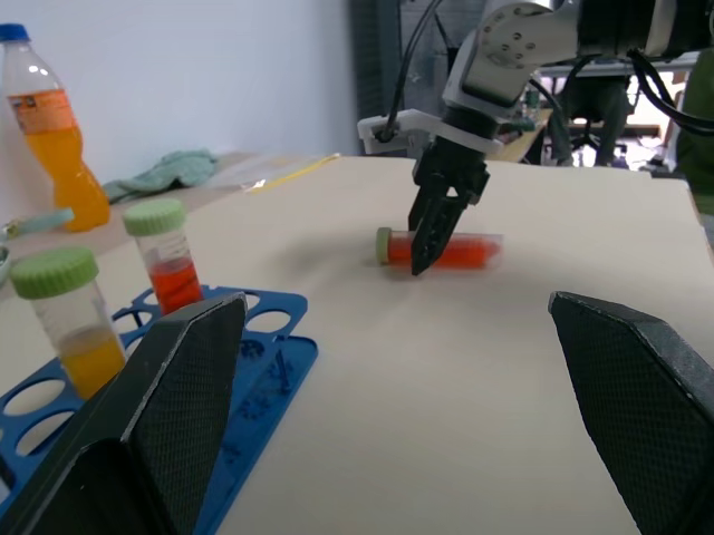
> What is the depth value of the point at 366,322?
34.3 cm
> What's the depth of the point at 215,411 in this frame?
8.1 cm
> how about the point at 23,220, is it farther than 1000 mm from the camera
No
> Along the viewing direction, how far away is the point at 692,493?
6.0 cm
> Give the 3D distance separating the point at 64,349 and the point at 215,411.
17.0 cm
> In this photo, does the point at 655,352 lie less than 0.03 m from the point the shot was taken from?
No
